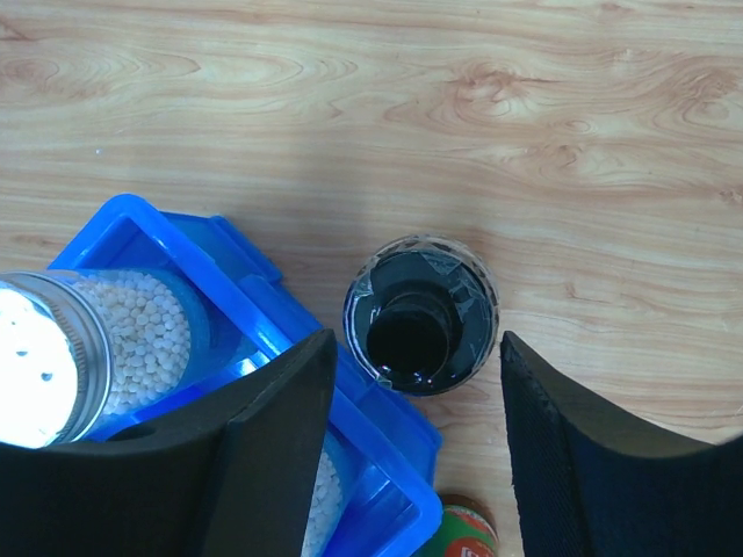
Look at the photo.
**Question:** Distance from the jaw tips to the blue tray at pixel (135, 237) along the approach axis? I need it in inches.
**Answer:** I'd say 2.9 inches.

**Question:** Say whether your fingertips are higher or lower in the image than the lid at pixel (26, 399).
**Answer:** In the image, the fingertips appear higher than the lid at pixel (26, 399).

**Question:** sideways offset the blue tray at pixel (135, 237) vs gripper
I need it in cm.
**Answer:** Looks like 12.7 centimeters to the left.

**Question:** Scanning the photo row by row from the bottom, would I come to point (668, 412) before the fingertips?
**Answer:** Yes.

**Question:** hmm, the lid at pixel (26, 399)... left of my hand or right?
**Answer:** Left, as far as I can tell.

